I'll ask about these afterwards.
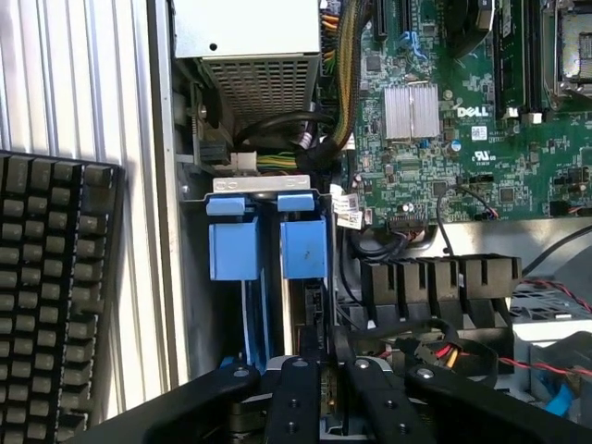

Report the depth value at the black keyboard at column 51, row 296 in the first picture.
11.4 inches.

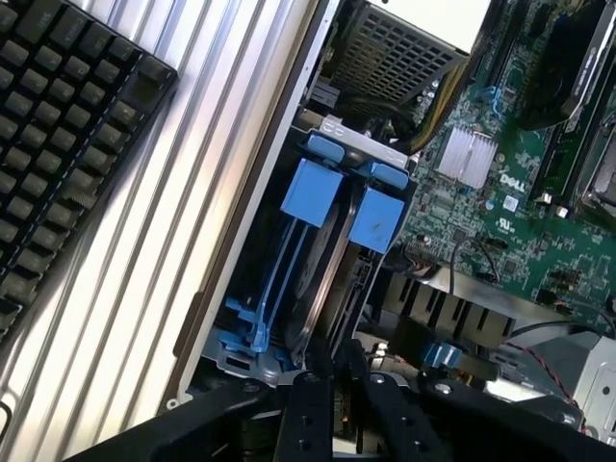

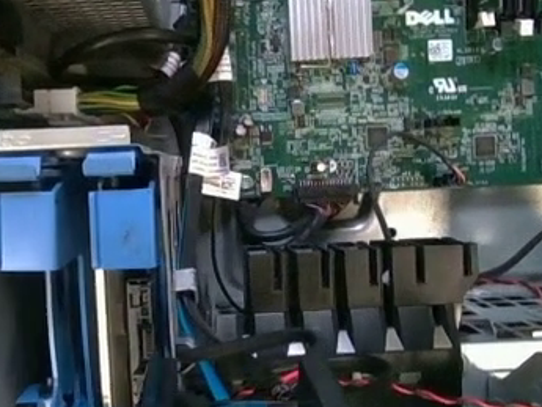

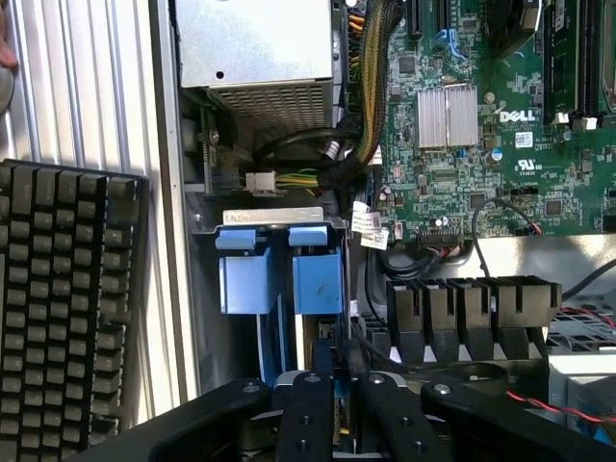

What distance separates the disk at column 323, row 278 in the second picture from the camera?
7.2 inches.

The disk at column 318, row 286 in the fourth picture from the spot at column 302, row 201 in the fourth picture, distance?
3.6 inches.

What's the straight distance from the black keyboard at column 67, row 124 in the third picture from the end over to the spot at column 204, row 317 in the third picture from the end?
8.3 inches.

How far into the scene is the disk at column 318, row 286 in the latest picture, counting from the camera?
6.6 inches.

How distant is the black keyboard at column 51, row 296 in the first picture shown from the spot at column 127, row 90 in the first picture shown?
7.4 inches.

